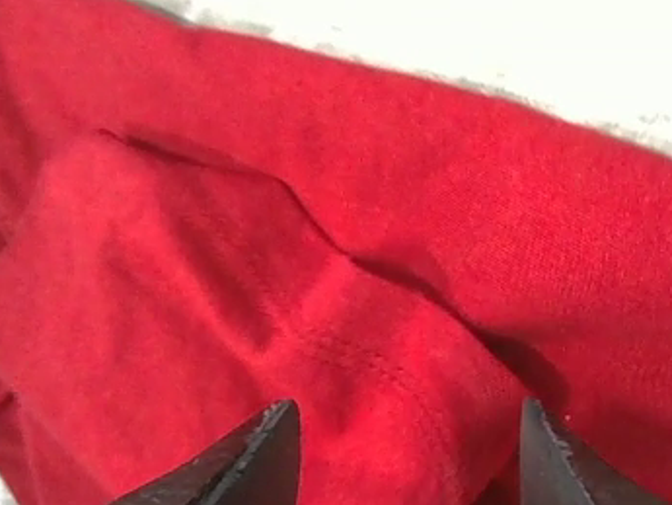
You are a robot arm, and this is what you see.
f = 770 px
- What's the camera's distance to the surface at x=224, y=309 (m)?
- About 0.199 m.
- What's the camera's distance to the surface at x=598, y=18 (m)?
- About 0.149 m.
- What's the camera's distance to the surface at x=334, y=365 (m)?
- About 0.184 m.
- What's the camera's distance to the surface at x=552, y=8 (m)?
- About 0.156 m.
- What's the camera's distance to the surface at x=661, y=307 (m)?
- About 0.136 m.
